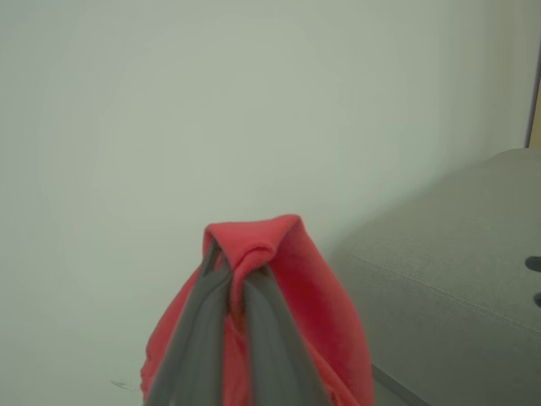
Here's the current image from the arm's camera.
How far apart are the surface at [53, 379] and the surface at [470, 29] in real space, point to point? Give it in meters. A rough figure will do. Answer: 1.46 meters
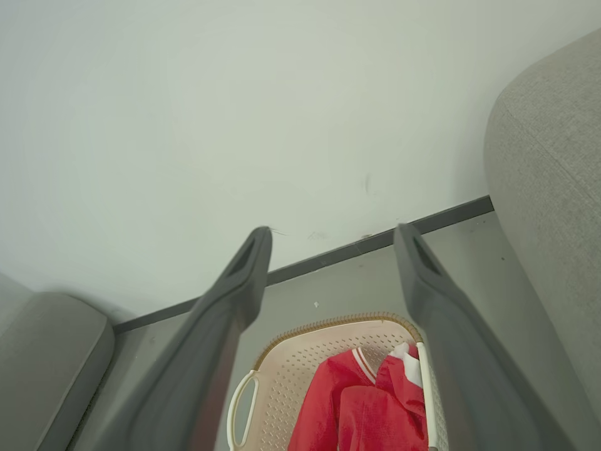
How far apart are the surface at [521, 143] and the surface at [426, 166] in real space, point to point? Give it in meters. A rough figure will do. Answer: 0.28 meters
